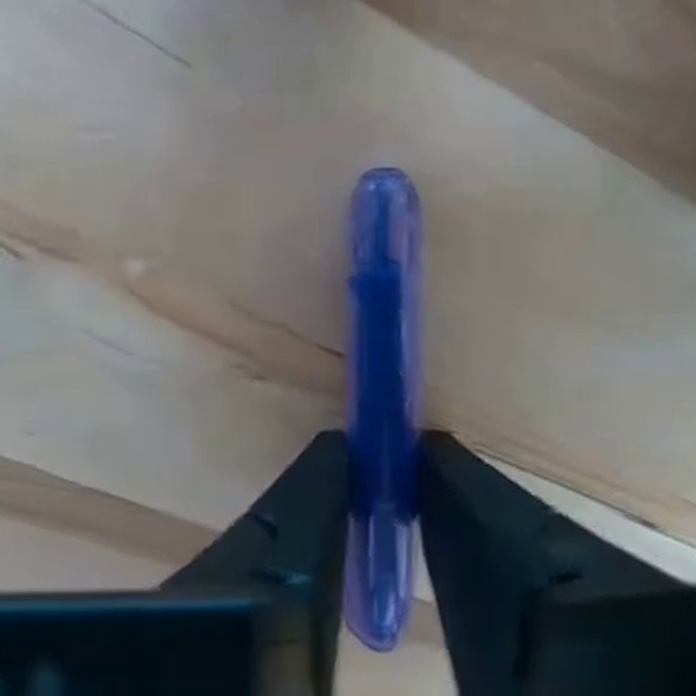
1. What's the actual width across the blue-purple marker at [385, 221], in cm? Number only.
1.1
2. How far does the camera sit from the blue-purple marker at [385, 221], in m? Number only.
0.083
